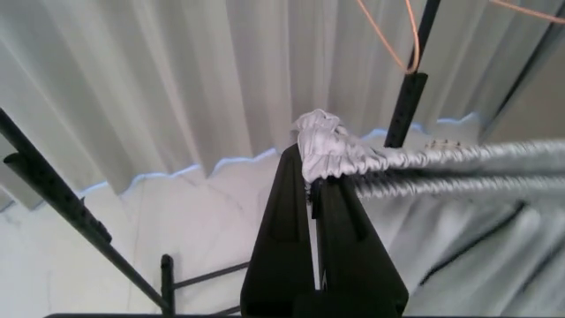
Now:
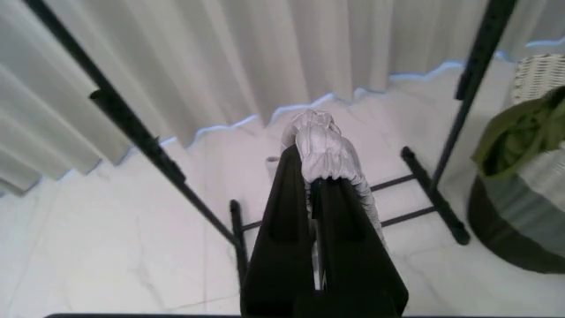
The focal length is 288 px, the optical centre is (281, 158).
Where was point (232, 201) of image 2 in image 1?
[164, 256]
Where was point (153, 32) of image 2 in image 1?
[95, 77]
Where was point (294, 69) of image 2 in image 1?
[239, 124]
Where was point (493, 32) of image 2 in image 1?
[403, 123]
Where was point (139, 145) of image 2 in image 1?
[60, 208]
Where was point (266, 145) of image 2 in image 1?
[207, 196]
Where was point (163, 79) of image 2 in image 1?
[101, 123]
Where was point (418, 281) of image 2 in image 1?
out of view
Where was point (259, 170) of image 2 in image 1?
[198, 223]
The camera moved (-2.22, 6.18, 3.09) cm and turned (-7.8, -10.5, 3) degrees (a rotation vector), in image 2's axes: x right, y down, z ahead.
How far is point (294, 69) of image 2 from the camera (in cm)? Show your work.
In image 1: (239, 124)
Lens distortion: small
With the camera's turn undone = (239, 124) rotated by (7.8, 10.5, -3) degrees = (289, 85)
Disparity in y = 85 - 69 = 16 px
Pixels from centre = 85 - 158 = -73 px
Depth = (focal length * move down - pixels from centre * move ahead) / disparity = (288 * 6.18 - (-73) * 3.09) / 16 = (1779.84 - (-225.57)) / 16 = 2005.41 / 16 = 125.3 cm
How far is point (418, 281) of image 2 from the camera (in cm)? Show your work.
In image 1: out of view, so can't triangulate
Estimated depth ≈ 87.2 cm
